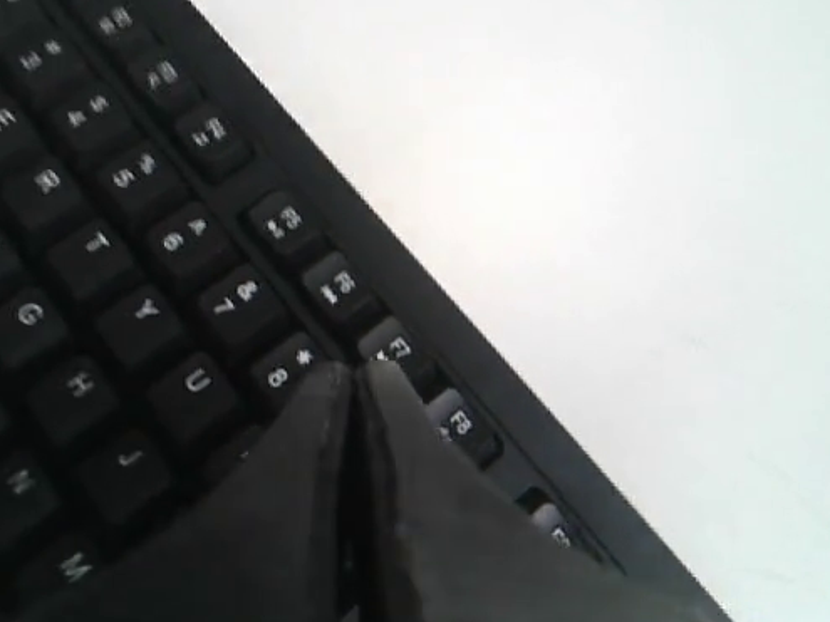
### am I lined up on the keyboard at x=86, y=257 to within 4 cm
No

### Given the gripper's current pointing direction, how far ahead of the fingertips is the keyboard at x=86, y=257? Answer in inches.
Approx. 2.7 in

